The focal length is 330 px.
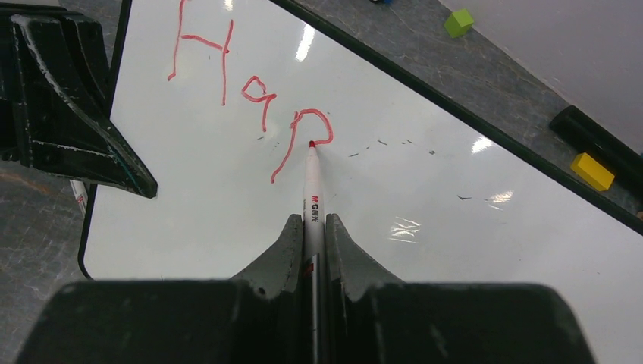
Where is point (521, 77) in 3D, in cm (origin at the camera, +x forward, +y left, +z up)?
(46.5, -28.9, 15.2)

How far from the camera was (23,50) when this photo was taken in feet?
0.611

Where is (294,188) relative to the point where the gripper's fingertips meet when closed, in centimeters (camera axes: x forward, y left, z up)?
(5.3, 1.4, 1.4)

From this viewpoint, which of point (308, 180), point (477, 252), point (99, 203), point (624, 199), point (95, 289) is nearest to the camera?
point (95, 289)

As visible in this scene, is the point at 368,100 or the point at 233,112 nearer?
the point at 368,100

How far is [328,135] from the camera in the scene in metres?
0.183

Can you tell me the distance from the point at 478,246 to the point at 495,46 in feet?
1.337

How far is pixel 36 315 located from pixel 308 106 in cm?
34.2

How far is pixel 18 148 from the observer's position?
214 millimetres

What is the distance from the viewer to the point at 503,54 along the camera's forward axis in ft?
1.547

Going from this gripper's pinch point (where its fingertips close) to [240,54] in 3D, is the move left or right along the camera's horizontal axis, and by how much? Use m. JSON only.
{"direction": "left", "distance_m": 0.042}

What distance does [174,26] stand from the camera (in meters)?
0.182

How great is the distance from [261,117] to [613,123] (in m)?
0.519

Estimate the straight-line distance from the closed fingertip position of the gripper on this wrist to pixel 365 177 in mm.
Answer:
51

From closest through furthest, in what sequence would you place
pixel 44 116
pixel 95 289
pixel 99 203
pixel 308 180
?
pixel 95 289 < pixel 308 180 < pixel 44 116 < pixel 99 203

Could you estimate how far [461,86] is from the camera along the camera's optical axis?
449 millimetres

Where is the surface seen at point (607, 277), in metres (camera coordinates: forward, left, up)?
(0.173, -0.154, -0.050)

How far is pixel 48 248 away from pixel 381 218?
0.341 metres

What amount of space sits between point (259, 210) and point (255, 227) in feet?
0.046

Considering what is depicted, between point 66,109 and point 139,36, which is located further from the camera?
point 66,109

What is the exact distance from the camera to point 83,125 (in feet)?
0.704

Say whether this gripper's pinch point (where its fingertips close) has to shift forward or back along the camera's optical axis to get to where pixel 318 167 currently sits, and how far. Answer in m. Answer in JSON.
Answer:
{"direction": "forward", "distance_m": 0.022}

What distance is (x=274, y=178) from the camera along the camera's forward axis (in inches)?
8.02

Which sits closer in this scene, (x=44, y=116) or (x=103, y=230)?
(x=44, y=116)

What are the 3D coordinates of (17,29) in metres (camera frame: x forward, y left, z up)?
(0.180, 0.167, 0.085)

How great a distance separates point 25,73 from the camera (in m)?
0.191

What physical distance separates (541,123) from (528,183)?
14.13 inches
